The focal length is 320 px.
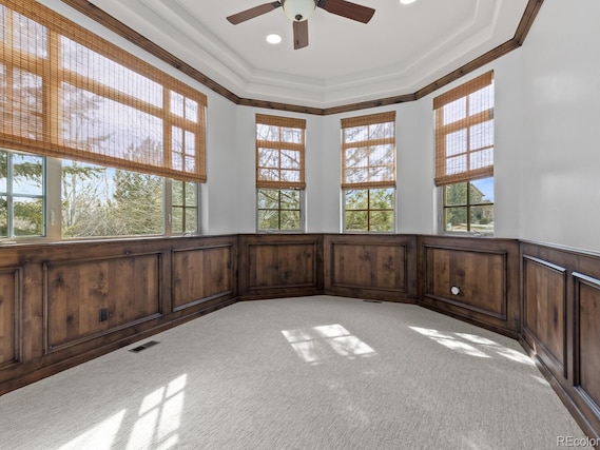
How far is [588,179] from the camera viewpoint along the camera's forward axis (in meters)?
1.93

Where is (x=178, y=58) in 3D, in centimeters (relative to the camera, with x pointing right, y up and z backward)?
(-140, 191, -358)

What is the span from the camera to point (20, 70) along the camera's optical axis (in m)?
2.19

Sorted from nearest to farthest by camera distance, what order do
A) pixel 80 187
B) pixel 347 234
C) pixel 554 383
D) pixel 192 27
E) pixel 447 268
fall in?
pixel 554 383
pixel 80 187
pixel 192 27
pixel 447 268
pixel 347 234

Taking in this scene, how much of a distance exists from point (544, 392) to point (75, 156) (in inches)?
153

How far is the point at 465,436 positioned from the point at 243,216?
3.75m

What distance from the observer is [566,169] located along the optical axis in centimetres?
226

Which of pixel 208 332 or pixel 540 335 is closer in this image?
pixel 540 335

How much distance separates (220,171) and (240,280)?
1.63 m

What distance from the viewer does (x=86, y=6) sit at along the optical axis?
261 cm

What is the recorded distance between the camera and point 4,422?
1.75 meters

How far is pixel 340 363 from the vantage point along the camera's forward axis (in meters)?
2.61

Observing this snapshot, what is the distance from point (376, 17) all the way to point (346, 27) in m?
0.34

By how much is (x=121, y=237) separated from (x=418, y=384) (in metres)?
2.89

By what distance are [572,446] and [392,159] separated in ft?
12.3

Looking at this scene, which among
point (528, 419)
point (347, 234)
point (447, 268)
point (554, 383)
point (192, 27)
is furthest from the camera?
point (347, 234)

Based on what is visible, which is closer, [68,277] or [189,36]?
[68,277]

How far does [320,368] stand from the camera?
8.22ft

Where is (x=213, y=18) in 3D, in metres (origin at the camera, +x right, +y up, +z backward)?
(-0.91, 2.16, -3.27)

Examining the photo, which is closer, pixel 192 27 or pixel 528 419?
pixel 528 419

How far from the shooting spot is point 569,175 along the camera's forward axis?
2.20 meters

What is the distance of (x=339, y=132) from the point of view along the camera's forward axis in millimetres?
5089

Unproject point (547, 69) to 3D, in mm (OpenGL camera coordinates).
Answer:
(1969, 1244, -2614)
